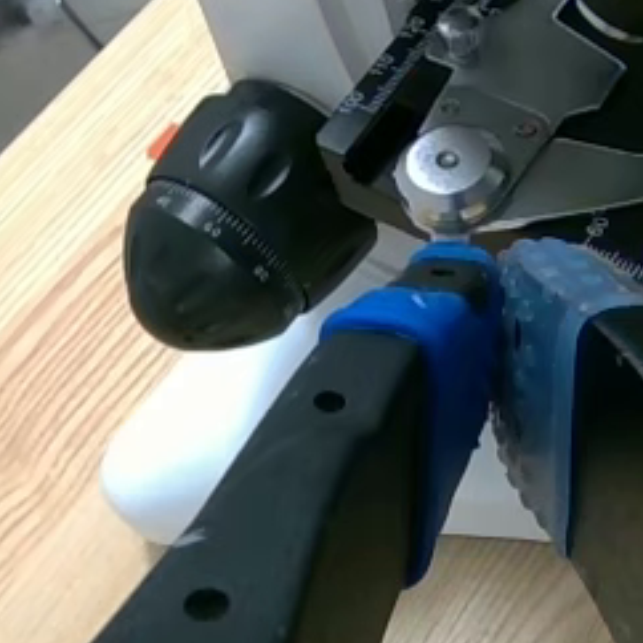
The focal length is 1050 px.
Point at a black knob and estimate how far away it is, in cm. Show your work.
Location: (240, 235)
Endpoints: (166, 154), (314, 302)
Apparent size = √((314 - 166)² + (302 - 154)²) = 209 px
Physical size ≈ 4.7 cm
Distance from the camera = focal length · physical size / apparent size = 1050 · 4.7 / 209 = 23.6 cm
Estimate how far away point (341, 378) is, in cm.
9.8
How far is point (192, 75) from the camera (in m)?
0.463
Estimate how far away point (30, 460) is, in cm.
37.5
